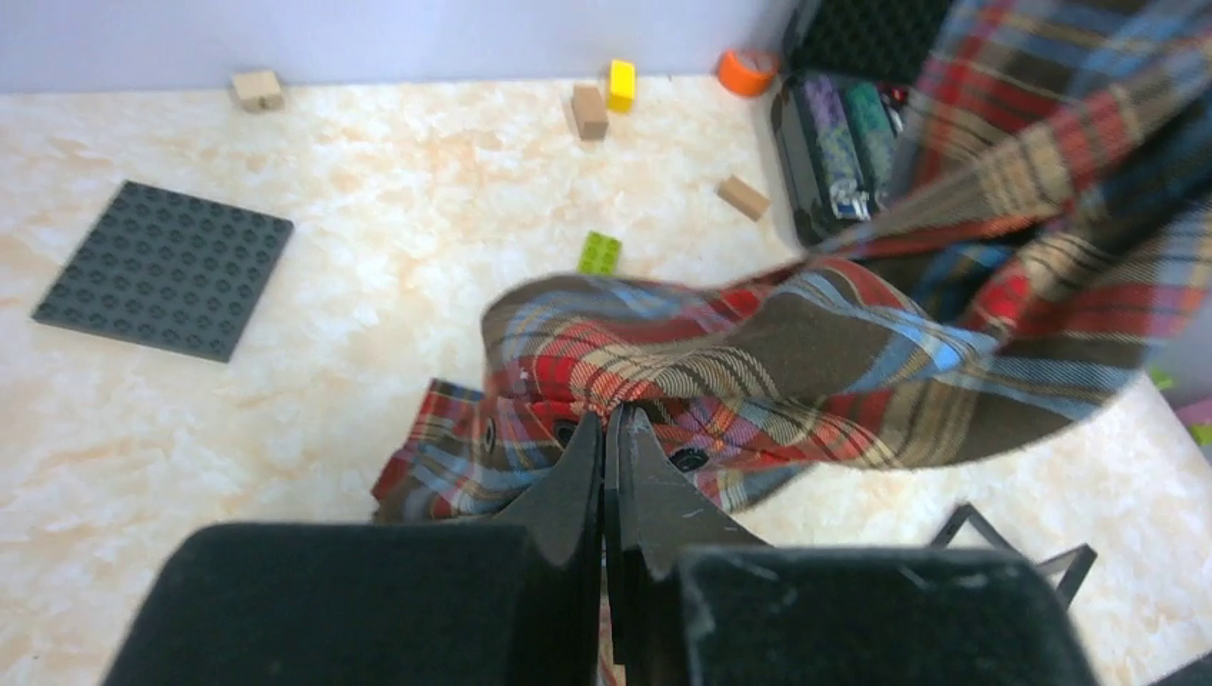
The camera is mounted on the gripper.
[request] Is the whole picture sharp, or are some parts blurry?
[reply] The scene is brightly lit, but the image is a bit soft, with noticeable blur toward the upper right.
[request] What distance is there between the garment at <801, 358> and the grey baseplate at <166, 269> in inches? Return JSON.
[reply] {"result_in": 19.1}
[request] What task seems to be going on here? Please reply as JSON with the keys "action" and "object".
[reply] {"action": "gripping and handling cloth", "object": "plaid fabric item"}
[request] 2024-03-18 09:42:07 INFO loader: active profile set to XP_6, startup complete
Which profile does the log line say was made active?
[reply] The active profile was set to XP_6.
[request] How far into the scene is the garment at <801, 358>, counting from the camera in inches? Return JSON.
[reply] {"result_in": 6.8}
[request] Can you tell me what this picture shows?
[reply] A dark two-fingered gripper holds a plaid cloth in red, blue, brown and cream above a pale marbled surface scattered with small blocks, a dark studded plate and an open black case.
